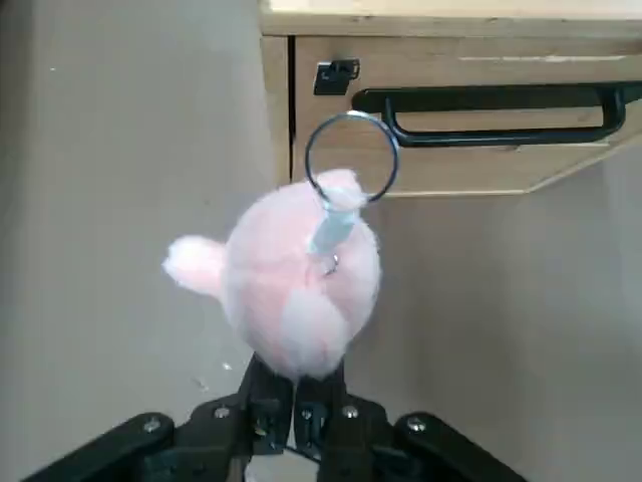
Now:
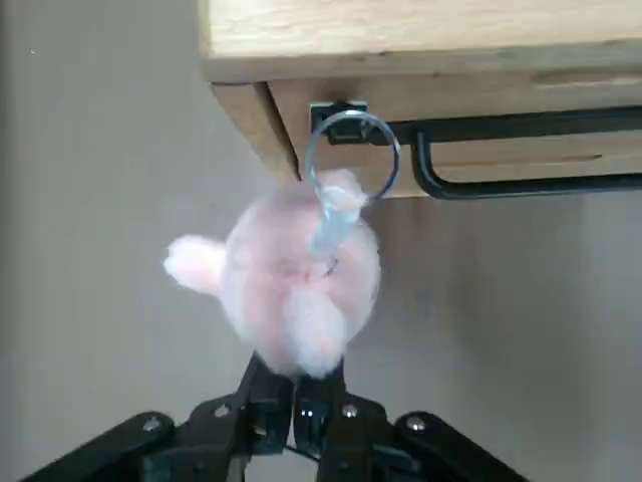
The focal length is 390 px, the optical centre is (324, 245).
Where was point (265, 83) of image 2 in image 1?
[294, 38]
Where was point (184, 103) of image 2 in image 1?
[185, 117]
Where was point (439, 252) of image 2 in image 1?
[404, 244]
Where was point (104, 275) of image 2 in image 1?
[103, 263]
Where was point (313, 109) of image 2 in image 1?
[319, 68]
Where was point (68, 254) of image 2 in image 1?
[69, 244]
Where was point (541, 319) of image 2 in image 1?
[491, 301]
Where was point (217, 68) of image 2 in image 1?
[270, 22]
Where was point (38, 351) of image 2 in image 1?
[31, 336]
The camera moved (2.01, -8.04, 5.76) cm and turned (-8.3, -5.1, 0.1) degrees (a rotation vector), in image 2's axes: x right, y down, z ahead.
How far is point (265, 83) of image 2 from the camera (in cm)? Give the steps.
Same point in image 1: (294, 38)
Lens distortion: small
Corrected for the turn = (294, 38) rotated by (8.3, 5.1, -0.1) degrees = (327, -40)
Parallax in y = -40 - 83 = -123 px
Pixels from centre = -40 - 245 = -285 px
Depth = (focal length · move down - pixels from centre · move ahead) / parallax = (390 · (-8.04) - (-285) · 5.76) / (-123) = (-3135.6 - (-1641.6)) / (-123) = -1494 / (-123) = 12.1 cm
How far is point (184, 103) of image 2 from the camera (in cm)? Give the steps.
Same point in image 1: (185, 117)
Lens distortion: small
Corrected for the turn = (185, 117) rotated by (8.3, 5.1, -0.1) degrees = (216, 56)
Parallax in y = 56 - 103 = -47 px
Pixels from centre = 56 - 245 = -189 px
Depth = (focal length · move down - pixels from centre · move ahead) / parallax = (390 · (-8.04) - (-189) · 5.76) / (-47) = (-3135.6 - (-1088.64)) / (-47) = -2046.96 / (-47) = 43.6 cm
